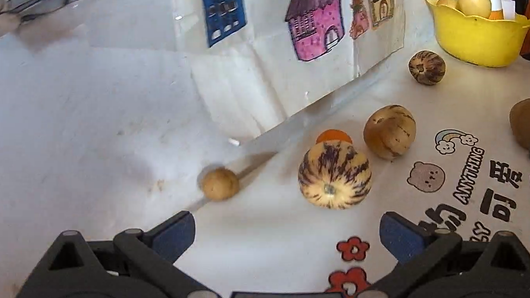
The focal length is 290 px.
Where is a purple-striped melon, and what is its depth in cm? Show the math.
Location: (334, 175)
Edge pixels: (306, 152), (366, 196)
Apparent size = √((366 − 306)² + (196 − 152)²) = 74 px
Physical size ≈ 5.1 cm
Distance = focal length × physical size ÷ apparent size = 290 × 5.1 ÷ 74 = 20.0 cm
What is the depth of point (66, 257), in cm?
6.8
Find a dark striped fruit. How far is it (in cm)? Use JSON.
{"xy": [426, 67], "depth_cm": 35.4}
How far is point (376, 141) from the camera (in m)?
0.24
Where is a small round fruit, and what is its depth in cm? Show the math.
Location: (219, 183)
Edge pixels: (203, 193), (236, 176)
Apparent size = √((236 − 203)² + (193 − 176)²) = 37 px
Physical size ≈ 2.9 cm
Distance = focal length × physical size ÷ apparent size = 290 × 2.9 ÷ 37 = 22.7 cm
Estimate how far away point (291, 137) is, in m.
0.28
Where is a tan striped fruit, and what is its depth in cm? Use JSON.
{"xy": [389, 130], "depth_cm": 23.0}
